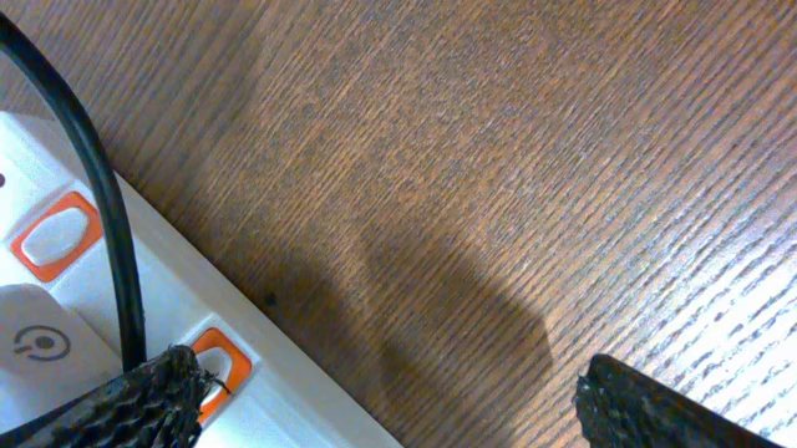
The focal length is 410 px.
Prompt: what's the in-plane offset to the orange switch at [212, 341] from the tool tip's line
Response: Left: 0.047 m, up: 0.001 m.

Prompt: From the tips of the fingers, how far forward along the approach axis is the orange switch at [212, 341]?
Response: 0.009 m.

